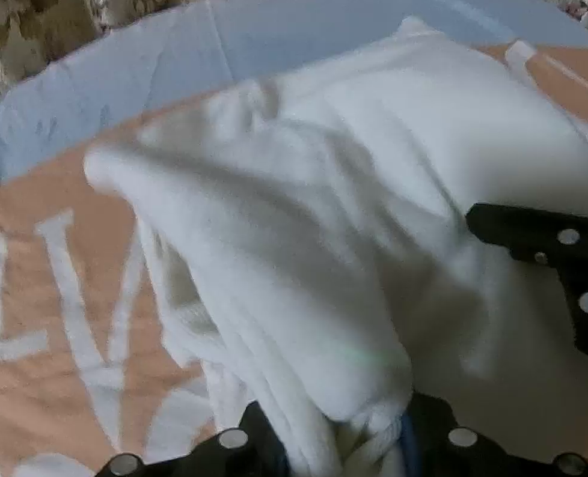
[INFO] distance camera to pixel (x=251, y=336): 3.8in.
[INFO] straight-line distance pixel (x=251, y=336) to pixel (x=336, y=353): 0.9in.
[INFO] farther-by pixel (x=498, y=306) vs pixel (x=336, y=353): 1.0in.
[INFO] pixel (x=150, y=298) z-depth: 6.1in.
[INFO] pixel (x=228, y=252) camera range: 4.1in.
